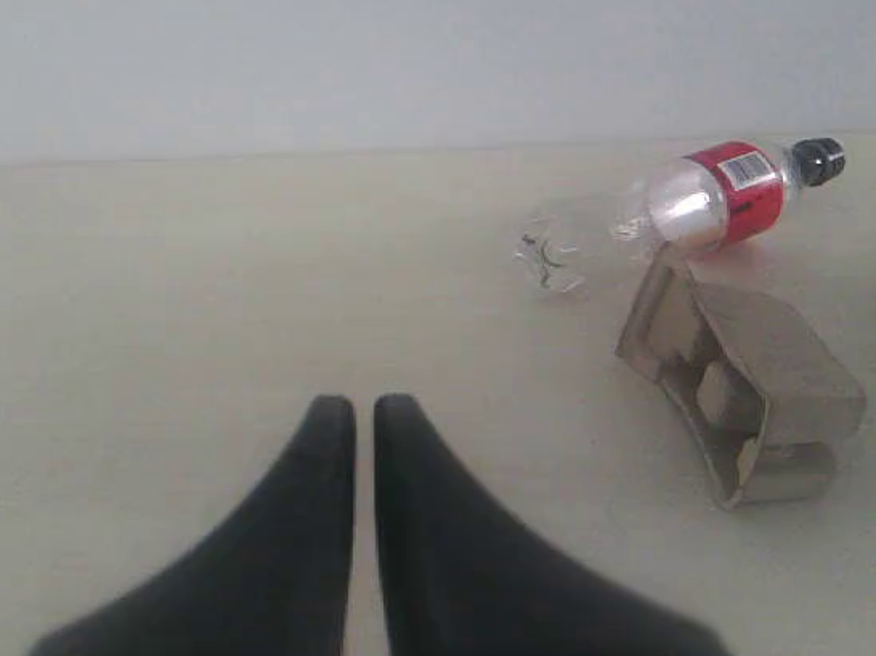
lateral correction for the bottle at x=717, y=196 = right
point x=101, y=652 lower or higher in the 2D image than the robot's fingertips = lower
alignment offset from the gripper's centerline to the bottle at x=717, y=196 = right by 206 millimetres / down by 53 millimetres
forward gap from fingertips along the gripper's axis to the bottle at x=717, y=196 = 355 millimetres
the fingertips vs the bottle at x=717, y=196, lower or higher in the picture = lower
